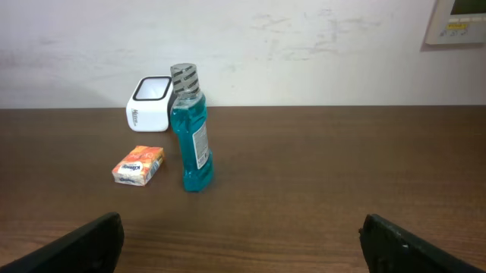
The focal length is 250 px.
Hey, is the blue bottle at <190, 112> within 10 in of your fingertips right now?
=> yes
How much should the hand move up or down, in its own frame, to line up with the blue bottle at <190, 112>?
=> 1.1 in down
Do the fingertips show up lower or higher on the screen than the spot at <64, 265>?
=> higher
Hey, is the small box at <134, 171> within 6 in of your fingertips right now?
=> no
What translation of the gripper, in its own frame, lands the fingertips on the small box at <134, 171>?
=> 6.5 in left, 5.3 in down and 9.7 in forward
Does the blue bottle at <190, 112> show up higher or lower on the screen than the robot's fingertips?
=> higher
